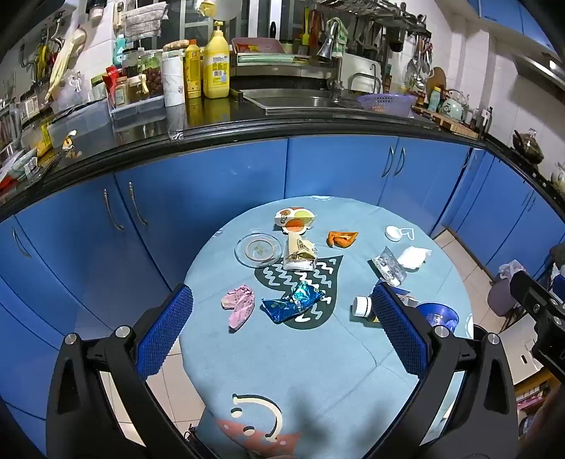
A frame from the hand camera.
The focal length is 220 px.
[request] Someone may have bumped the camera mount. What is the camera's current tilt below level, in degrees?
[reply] 42°
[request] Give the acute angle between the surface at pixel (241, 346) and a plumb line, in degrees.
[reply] 90°
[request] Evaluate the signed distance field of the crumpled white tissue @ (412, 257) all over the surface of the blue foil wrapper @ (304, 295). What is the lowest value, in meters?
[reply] 0.17 meters
